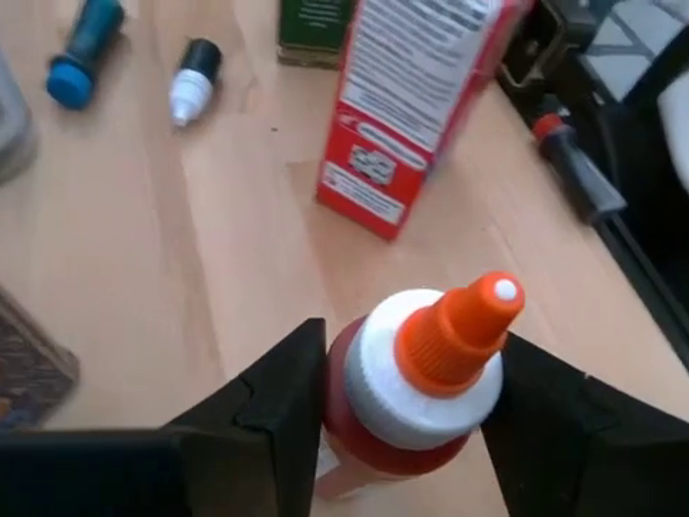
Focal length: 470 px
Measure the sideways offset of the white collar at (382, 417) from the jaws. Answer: 0.6 centimetres to the left.
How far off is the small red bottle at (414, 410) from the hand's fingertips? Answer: 3.5 centimetres.
